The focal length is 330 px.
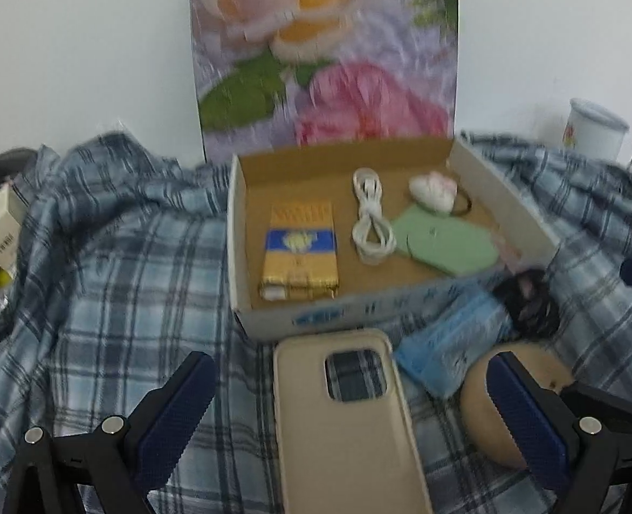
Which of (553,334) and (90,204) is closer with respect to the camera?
(553,334)

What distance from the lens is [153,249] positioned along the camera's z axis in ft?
0.890

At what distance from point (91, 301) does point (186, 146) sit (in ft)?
0.803

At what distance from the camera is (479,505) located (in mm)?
121

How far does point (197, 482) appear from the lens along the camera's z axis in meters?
0.145

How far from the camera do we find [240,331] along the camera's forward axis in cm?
19.9

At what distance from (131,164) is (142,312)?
0.661ft

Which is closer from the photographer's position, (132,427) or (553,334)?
(132,427)

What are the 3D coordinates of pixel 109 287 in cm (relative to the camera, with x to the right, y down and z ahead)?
(-17.3, 2.5, 23.6)

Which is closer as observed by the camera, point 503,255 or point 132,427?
point 132,427

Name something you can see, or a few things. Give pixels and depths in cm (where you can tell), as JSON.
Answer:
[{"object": "phone case", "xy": [355, 457], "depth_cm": 15.2}, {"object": "white cable", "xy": [372, 225]}, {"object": "gold packet", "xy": [300, 253], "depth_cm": 23.7}, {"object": "green case", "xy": [442, 242], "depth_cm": 25.6}, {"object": "small white plush", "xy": [431, 192], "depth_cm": 27.9}]

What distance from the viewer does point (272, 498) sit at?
0.449 ft

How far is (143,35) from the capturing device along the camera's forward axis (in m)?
0.291

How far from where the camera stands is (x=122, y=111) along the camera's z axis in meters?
0.350

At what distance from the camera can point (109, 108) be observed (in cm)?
34.2

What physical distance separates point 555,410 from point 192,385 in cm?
10.5

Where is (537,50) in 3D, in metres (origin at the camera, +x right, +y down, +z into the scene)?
(0.322, -0.316, 0.343)

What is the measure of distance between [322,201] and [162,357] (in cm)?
19.4
